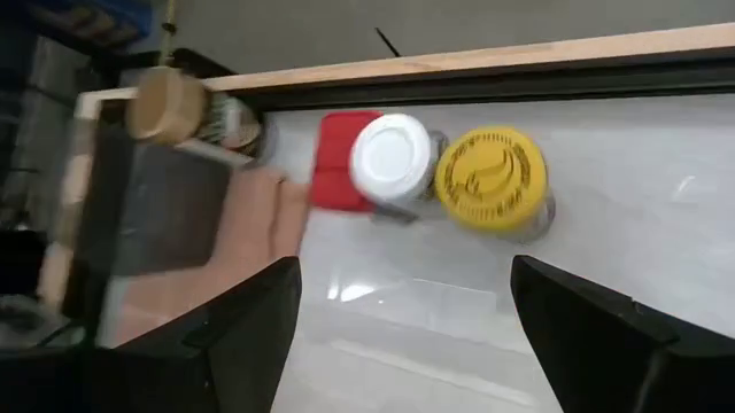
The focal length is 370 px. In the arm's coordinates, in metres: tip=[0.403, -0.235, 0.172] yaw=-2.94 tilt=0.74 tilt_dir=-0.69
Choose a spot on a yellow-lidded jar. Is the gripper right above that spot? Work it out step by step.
Yellow-lidded jar: at (490, 179)
Spot straight below the gripper: (516, 277)
Error right in the picture ≈ 0.010 m, after correcting for the viewing angle (in raw pixels, the point is left of the landing spot)
Error up in the picture ≈ 0.042 m
Picture right, in the arm's axes = (cos(yaw), sin(yaw)) = (cos(-2.94), sin(-2.94)) = (-0.980, -0.200)
Picture up, in the arm's axes = (-sin(yaw), cos(yaw)) = (0.200, -0.980)
Move = error right · picture right + error up · picture up = 0.010 · (-0.980, -0.200) + 0.042 · (0.200, -0.980) = (-0.001, -0.043) m
Goal = tip + move = (0.403, -0.235) + (-0.001, -0.043) = (0.402, -0.278) m
Length of the move = √((-0.001)² + (-0.043)²) = 0.043 m
Lined up (within 0.02 m)? 0.043 ≥ 0.02, so no
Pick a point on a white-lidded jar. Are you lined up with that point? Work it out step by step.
White-lidded jar: at (396, 149)
Spot straight below the gripper: (516, 277)
Error right in the picture ≈ -0.037 m
Error up in the picture ≈ 0.065 m
Picture right, in the arm's axes = (cos(yaw), sin(yaw)) = (cos(-2.94), sin(-2.94)) = (-0.980, -0.200)
Picture up, in the arm's axes = (-sin(yaw), cos(yaw)) = (0.200, -0.980)
Move = error right · picture right + error up · picture up = -0.037 · (-0.980, -0.200) + 0.065 · (0.200, -0.980) = (0.049, -0.056) m
Goal = tip + move = (0.403, -0.235) + (0.049, -0.056) = (0.452, -0.291) m
Length of the move = √(0.049² + (-0.056)²) = 0.074 m
Lined up (within 0.02 m)? 0.074 ≥ 0.02, so no
